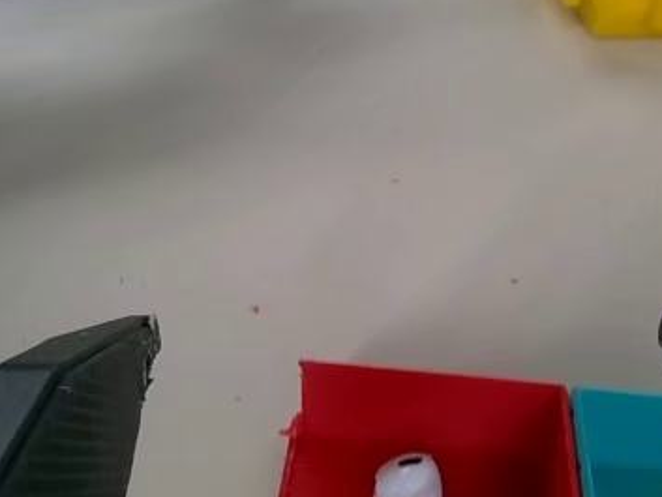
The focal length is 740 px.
Q1. Is point <477, 460> or is point <98, 417> the farther one from the camera?
A1. Point <477, 460>.

Q2. Checking: how far is point <139, 295> from my camera right now? In mm, please.
A2. Roughly 258 millimeters.

Q3. Point <497, 413> or point <64, 27>, which one's closer?
A3. Point <497, 413>.

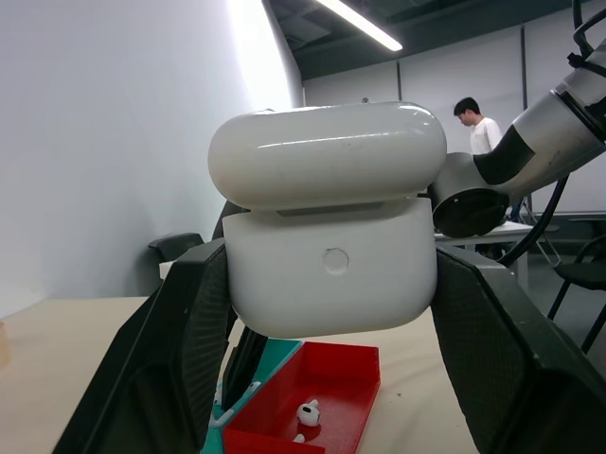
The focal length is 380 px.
Q4. Checking: how far is the case at <329, 248> from my camera right now? In mm, please.
A4. Roughly 85 millimeters.

Q5. Point <509, 179> or point <404, 284>, which one's closer?
A5. Point <404, 284>.

